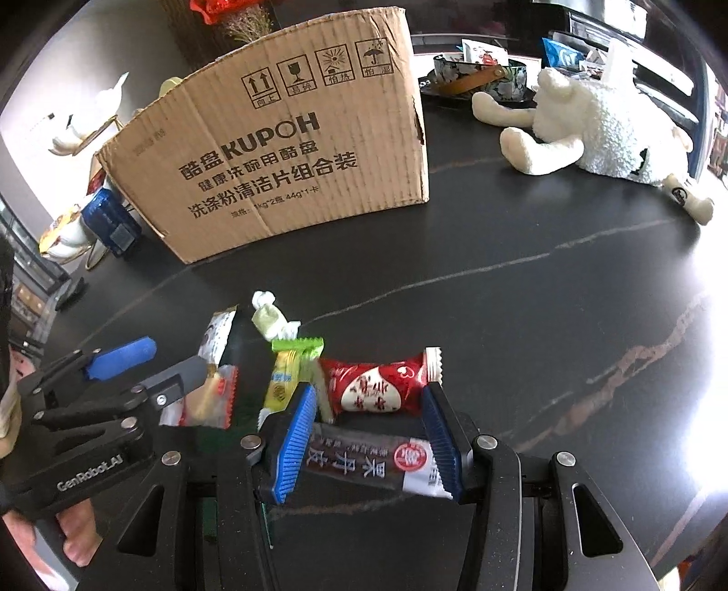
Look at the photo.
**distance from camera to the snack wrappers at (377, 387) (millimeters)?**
124 mm

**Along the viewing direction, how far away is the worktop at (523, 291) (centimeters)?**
15.2 cm

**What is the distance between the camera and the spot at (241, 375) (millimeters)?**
163 mm

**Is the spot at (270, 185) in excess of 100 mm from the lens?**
Yes

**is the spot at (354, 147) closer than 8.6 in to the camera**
Yes

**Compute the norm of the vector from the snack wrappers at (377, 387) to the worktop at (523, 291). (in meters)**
0.106 m

